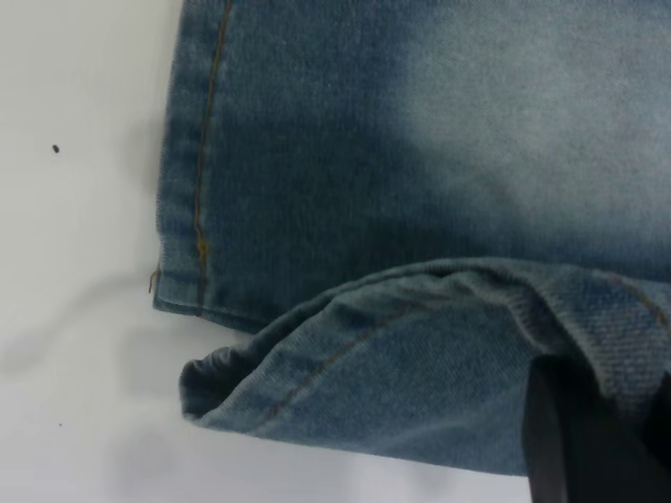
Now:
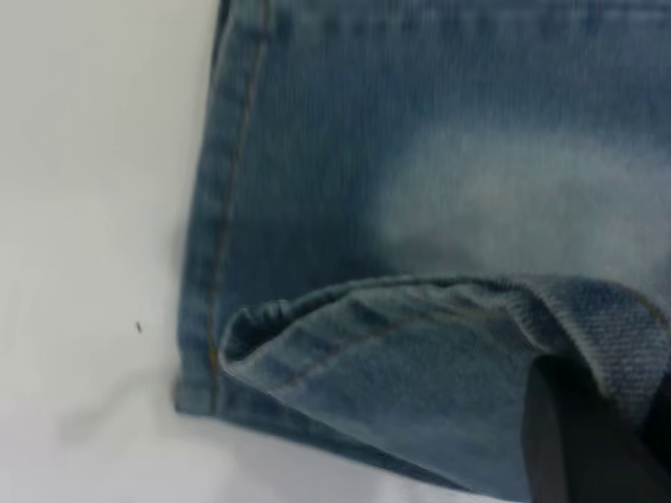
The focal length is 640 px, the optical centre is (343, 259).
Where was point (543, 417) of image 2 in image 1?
on the gripper
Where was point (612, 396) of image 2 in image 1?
on the gripper
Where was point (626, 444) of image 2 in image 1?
on the gripper
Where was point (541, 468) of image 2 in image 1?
on the gripper
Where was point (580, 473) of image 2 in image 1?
on the gripper
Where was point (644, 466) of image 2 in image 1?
on the gripper
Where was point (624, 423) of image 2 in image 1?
on the gripper
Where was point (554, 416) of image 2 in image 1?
on the gripper
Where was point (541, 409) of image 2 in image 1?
on the gripper
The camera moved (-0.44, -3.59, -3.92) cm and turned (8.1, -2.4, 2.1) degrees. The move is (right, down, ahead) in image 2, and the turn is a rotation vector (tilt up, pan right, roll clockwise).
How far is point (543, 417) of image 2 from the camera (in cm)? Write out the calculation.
Same point in image 1: it moves with the camera, so can't triangulate
Depth ≈ 11.3 cm
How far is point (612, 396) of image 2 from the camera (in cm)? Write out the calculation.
Same point in image 1: it moves with the camera, so can't triangulate
Depth ≈ 10.9 cm
